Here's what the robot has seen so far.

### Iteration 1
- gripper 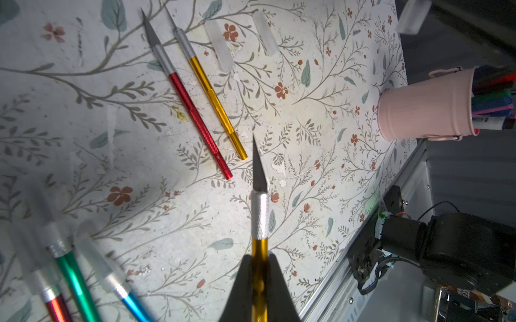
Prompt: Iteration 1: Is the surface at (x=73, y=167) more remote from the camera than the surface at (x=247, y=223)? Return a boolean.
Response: False

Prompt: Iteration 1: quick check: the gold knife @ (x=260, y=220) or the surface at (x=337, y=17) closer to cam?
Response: The gold knife @ (x=260, y=220) is nearer.


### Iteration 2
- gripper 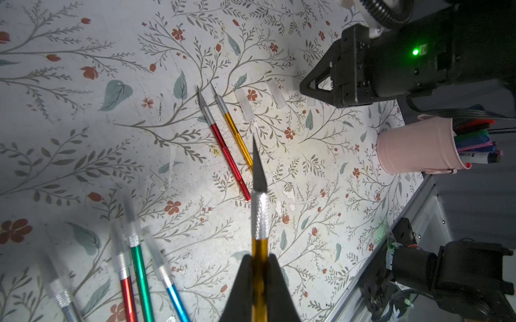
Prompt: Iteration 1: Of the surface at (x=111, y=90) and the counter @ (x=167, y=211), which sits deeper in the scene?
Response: The counter @ (x=167, y=211) is farther.

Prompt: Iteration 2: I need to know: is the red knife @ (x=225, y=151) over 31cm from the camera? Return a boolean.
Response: False

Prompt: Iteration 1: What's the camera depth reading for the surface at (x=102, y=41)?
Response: 12.3cm, roughly.

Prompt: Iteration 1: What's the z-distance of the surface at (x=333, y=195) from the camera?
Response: Approximately 26.9cm.

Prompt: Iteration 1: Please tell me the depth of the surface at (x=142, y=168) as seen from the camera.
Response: It's roughly 13.7cm from the lens.

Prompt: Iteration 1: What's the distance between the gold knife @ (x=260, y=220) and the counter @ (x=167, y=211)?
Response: The distance is about 10.1cm.

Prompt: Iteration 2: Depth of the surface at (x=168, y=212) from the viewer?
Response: I'd say 18.0cm.

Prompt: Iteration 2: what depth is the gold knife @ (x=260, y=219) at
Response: 7.9cm from the camera.

